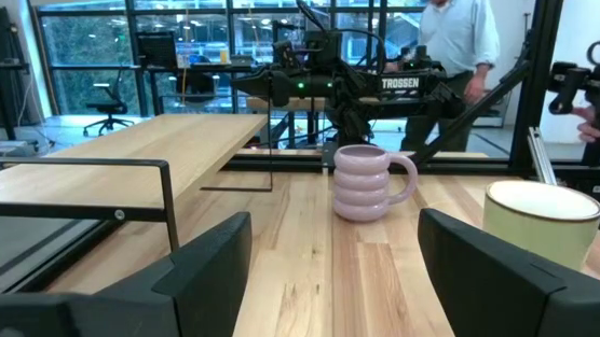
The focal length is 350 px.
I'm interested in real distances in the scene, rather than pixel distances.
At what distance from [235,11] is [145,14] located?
106.1 centimetres

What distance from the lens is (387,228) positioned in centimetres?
52.9

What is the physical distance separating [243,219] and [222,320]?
0.03 meters

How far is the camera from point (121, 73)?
4071mm

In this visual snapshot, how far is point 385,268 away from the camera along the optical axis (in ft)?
1.41

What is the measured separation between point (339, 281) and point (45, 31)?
508.8 centimetres

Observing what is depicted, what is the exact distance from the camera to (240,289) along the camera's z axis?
0.309 ft

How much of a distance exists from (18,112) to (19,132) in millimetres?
217

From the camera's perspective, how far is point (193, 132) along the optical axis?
19.09 inches

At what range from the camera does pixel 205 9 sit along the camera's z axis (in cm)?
395.9

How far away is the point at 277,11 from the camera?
394.2 cm

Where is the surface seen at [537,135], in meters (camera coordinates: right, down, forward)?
(0.492, -0.069, 0.714)

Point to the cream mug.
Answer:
(541, 221)

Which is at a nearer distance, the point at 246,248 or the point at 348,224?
the point at 246,248

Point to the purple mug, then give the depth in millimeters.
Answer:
[368, 181], 523 millimeters

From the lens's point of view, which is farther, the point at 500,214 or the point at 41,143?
the point at 41,143

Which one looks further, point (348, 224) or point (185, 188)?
point (348, 224)

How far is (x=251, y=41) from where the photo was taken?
4.04 m

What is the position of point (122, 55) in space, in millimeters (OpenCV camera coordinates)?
(-2104, -1341, 4108)
